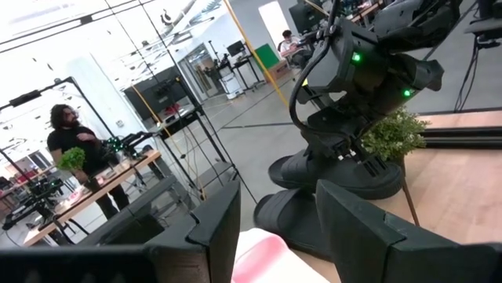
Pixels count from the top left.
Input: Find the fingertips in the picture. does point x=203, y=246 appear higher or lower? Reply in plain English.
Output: Point x=203, y=246 is lower in the picture.
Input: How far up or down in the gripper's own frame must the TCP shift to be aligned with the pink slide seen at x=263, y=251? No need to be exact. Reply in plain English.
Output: The up/down offset of the pink slide seen at x=263, y=251 from the tool axis, in gripper coordinates, is 22 centimetres down.
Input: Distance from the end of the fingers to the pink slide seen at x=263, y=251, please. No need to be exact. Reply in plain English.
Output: Right now, the pink slide seen at x=263, y=251 is 30 centimetres from the gripper tips.
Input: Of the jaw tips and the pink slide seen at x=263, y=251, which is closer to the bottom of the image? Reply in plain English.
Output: The pink slide seen at x=263, y=251 is nearer the bottom of the image than the jaw tips.
